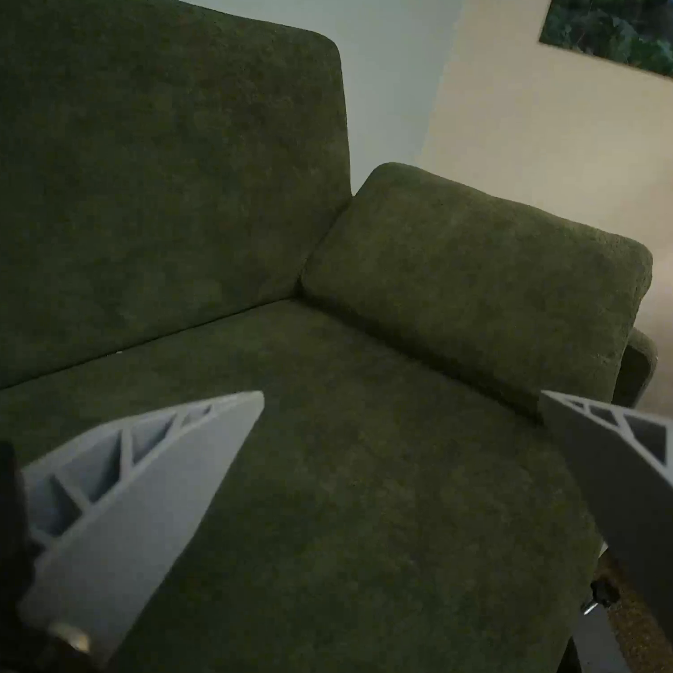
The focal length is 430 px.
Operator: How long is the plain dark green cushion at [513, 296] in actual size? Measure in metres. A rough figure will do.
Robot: 0.47 metres
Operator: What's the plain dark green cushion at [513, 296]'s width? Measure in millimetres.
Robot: 267 millimetres
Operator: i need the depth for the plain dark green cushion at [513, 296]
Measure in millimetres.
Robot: 560 millimetres
